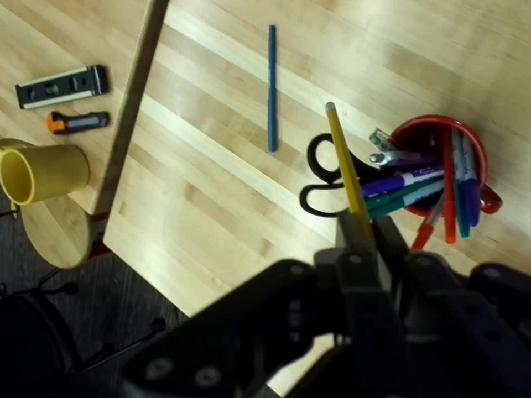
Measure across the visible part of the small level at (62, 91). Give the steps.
Real size ≈ 4.3 cm
Opposite edges: (59, 74), (65, 101)
Apparent size = √((65 - 59)² + (101 - 74)²) = 28 px
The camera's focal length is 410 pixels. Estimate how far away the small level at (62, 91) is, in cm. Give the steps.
Distance = focal length × real size / apparent size = 410 × 4.3 / 28 = 63.0 cm
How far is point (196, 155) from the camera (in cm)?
57.5
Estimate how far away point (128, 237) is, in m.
0.68
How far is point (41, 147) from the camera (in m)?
0.64
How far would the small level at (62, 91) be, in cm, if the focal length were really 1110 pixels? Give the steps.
Distance = focal length × real size / apparent size = 1110 × 4.3 / 28 = 170.5 cm
